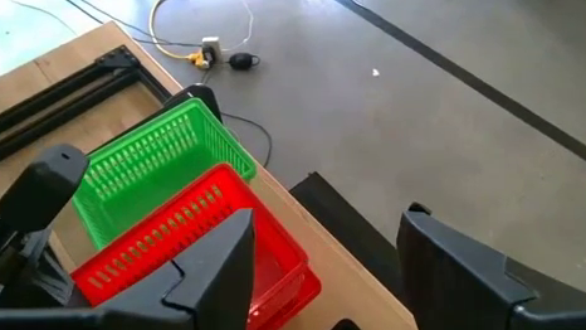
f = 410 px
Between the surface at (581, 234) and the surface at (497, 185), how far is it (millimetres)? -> I'd say 333 millimetres.
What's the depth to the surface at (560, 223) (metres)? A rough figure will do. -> Approximately 1.55 metres.
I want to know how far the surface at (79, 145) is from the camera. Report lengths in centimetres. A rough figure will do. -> 66 centimetres, roughly.
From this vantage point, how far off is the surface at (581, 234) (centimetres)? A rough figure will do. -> It's about 152 centimetres away.
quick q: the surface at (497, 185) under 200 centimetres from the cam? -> yes
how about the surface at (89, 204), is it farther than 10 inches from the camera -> yes
